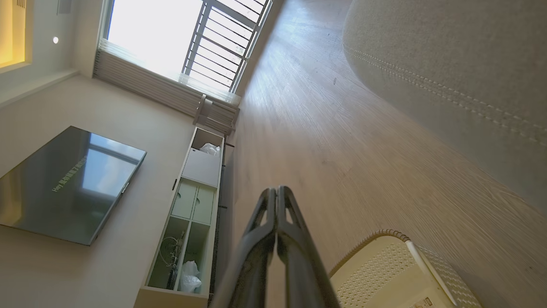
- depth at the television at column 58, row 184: 1.65 m
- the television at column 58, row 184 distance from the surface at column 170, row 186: 0.79 m
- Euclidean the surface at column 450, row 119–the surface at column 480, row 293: 0.38 m
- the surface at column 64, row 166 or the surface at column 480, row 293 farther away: The surface at column 64, row 166
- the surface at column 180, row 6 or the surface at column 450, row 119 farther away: The surface at column 180, row 6
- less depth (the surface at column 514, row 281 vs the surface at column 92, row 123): The surface at column 514, row 281
